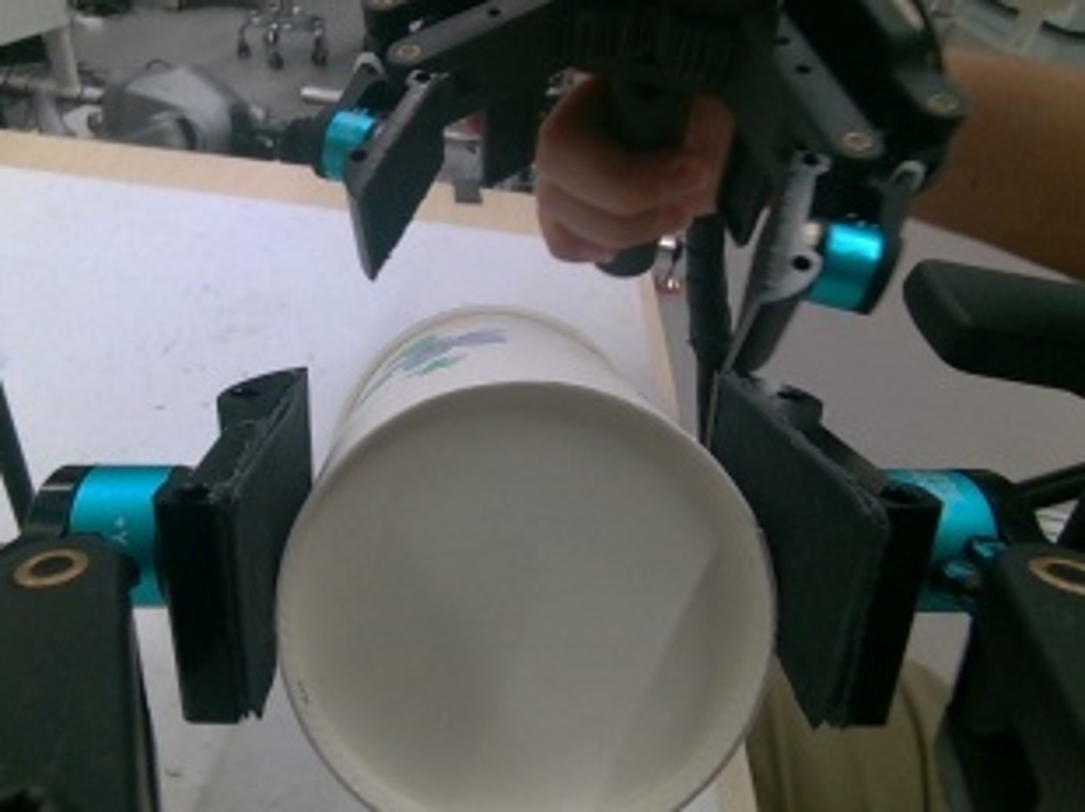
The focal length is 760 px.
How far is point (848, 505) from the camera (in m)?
0.070
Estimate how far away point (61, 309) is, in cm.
38.6
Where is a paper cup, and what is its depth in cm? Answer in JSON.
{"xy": [526, 610], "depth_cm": 7.8}
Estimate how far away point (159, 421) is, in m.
0.326
